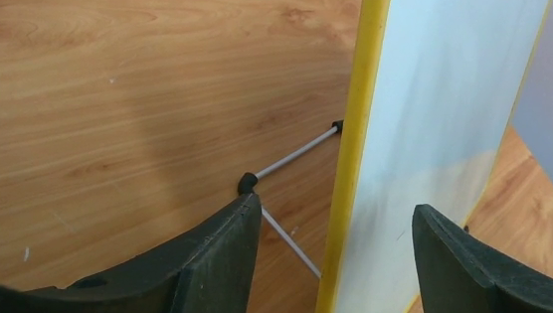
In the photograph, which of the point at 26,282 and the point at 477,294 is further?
the point at 26,282

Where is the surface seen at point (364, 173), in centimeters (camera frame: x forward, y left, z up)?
(13.6, -2.8, -0.5)

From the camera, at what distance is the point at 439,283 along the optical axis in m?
0.10

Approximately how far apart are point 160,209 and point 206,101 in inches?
3.91

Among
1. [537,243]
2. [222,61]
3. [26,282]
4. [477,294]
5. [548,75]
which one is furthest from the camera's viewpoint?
[548,75]

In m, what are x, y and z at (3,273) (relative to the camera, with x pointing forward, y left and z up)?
(0.217, 0.126, -0.055)

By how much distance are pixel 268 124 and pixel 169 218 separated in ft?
0.40

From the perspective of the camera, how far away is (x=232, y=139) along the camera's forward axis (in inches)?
13.05

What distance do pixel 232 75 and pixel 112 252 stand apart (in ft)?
0.58

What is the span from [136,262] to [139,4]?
30.4 cm

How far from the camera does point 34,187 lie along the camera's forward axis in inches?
9.55

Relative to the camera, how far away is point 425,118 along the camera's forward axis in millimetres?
169

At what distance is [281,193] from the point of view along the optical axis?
331 millimetres

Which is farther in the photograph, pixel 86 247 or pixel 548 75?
pixel 548 75

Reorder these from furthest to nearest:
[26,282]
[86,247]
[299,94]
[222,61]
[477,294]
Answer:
[299,94], [222,61], [86,247], [26,282], [477,294]

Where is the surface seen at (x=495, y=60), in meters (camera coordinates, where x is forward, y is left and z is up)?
(0.246, -0.133, 0.059)

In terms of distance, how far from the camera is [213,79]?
0.35 m

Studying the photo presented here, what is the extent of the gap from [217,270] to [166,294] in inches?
1.10

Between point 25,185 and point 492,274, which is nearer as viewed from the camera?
point 492,274

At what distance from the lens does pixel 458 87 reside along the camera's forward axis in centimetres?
19.4

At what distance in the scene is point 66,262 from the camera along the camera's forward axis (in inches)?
9.13

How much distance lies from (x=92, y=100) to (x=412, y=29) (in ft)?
0.74

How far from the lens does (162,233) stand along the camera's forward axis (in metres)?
0.27
